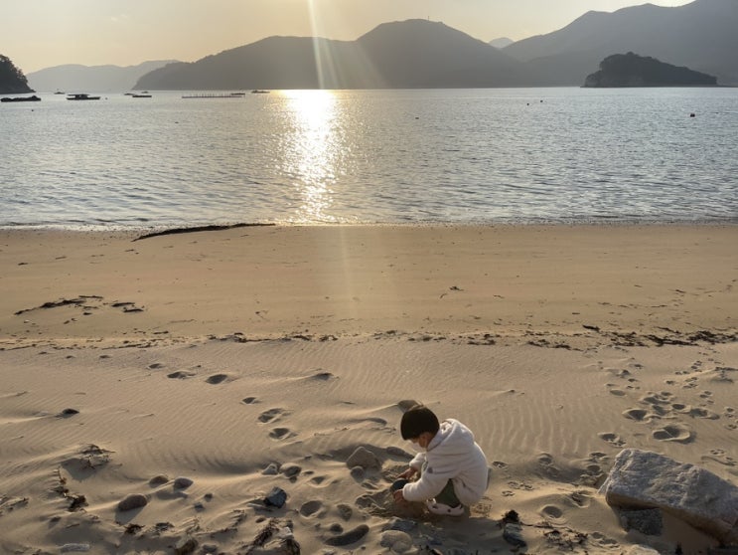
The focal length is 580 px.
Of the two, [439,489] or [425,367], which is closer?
[439,489]

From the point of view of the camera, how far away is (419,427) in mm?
3697

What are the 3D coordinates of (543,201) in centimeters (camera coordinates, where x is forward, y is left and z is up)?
(2195, -660, 287)

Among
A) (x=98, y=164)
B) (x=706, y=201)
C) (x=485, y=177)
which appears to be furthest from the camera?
(x=98, y=164)

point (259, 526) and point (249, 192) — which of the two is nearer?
point (259, 526)

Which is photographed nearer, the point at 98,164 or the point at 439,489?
the point at 439,489

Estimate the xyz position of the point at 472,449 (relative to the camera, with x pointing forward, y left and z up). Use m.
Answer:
(3.80, -0.68, -1.12)

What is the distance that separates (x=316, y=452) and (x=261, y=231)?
39.2 feet

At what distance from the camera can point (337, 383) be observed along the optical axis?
20.1ft

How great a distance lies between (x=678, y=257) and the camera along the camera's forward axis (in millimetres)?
12773

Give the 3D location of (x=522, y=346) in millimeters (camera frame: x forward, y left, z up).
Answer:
(7164, -1897, -851)

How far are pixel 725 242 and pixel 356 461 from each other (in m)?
13.5

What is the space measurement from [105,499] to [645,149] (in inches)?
1612

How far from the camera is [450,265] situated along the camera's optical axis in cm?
1215

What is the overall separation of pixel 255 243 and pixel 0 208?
13019 mm

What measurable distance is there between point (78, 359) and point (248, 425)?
113 inches

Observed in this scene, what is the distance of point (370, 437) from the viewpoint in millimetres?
4984

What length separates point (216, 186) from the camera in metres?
26.4

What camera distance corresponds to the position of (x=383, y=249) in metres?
13.7

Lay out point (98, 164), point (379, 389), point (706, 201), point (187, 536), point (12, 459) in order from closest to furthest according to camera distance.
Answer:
1. point (187, 536)
2. point (12, 459)
3. point (379, 389)
4. point (706, 201)
5. point (98, 164)

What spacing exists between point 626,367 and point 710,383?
816mm

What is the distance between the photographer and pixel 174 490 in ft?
14.0

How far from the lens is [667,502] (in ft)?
12.6
